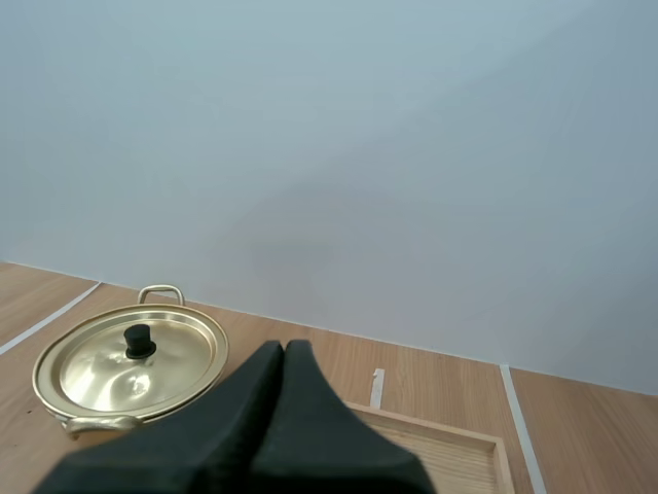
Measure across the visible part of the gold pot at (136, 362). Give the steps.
Actual span ≈ 16.7 cm
Opposite edges: (48, 410), (213, 320)
Apparent span = sqrt((213 - 48)^2 + (410 - 320)^2) = 188 px
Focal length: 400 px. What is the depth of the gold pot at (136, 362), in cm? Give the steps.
Distance = focal length * actual span / apparent span = 400 * 16.7 / 188 = 35.5 cm
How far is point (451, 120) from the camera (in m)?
0.427
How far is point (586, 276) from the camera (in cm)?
46.7
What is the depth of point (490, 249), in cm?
47.7
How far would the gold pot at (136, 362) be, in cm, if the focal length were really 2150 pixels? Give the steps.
Distance = focal length * actual span / apparent span = 2150 * 16.7 / 188 = 191.0 cm
